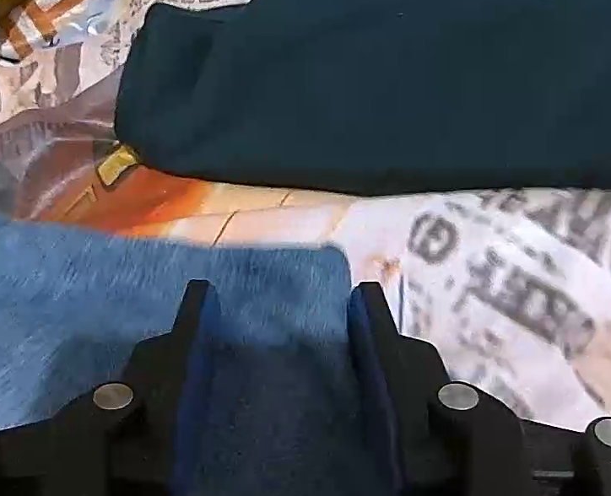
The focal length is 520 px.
is pixel x=432, y=247 nearer to camera compared to pixel x=65, y=444 Answer: no
Guess how far pixel x=143, y=467 is from the lens. Measure in inches. No need to be exact. Don't use digits. Answer: three inches
Need depth of pixel x=300, y=277 from the camera. Measure in inches. No need to be exact. Don't use digits. Answer: five inches
Relative to the camera, is pixel x=509, y=448 farther off than pixel x=362, y=223? Answer: no
what is distance of pixel x=283, y=350 to the camera
Measure in inches. No need to be exact. Don't use digits. Answer: four inches
Give an estimate of the distance between pixel x=143, y=467 and pixel x=509, y=448. Measure in inches. No need to be exact. Don't use digits. Answer: two inches
